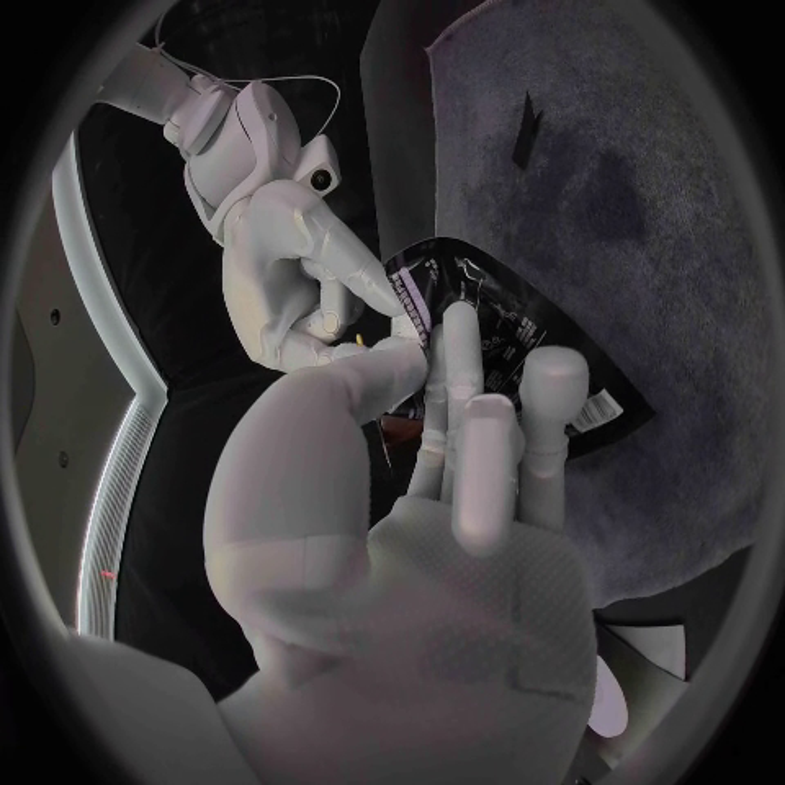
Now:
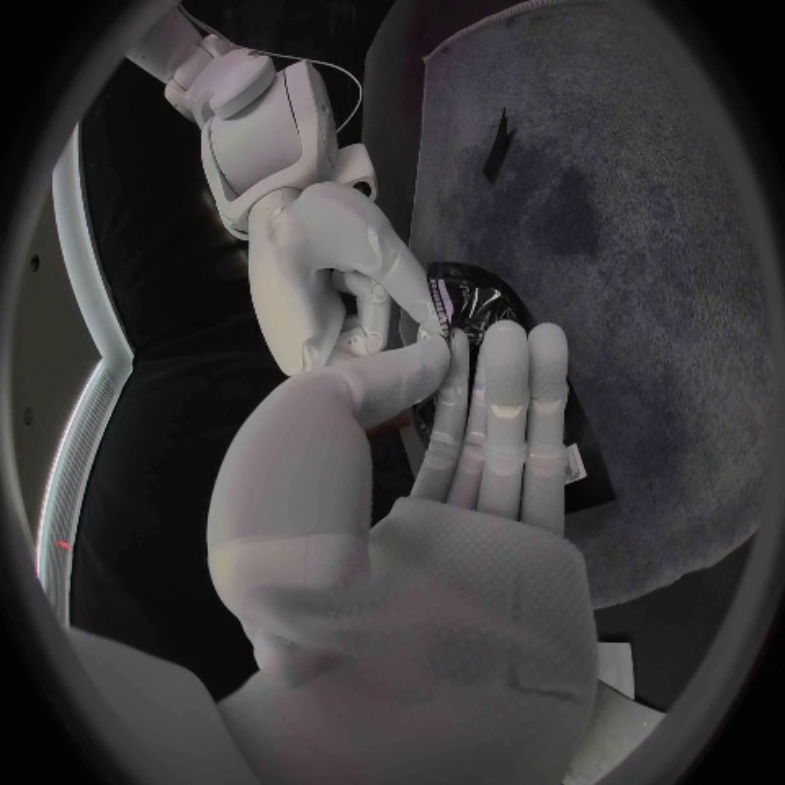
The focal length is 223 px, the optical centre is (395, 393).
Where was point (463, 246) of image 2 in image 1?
[498, 237]
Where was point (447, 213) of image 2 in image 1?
[476, 204]
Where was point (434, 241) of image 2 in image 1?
[464, 234]
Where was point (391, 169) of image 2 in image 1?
[405, 166]
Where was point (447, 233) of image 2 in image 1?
[478, 225]
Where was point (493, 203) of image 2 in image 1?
[527, 190]
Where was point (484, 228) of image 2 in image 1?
[520, 217]
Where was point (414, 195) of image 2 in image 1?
[435, 189]
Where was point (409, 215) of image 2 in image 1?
[432, 209]
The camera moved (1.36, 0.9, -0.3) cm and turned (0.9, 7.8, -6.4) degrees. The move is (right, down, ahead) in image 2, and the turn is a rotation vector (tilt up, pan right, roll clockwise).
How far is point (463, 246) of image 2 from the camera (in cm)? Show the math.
Same point in image 1: (498, 237)
Lens distortion: too large to triangulate
Depth ~ 15.1 cm
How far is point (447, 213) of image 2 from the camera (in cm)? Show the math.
Same point in image 1: (476, 204)
Lens distortion: too large to triangulate
Depth ~ 16.3 cm
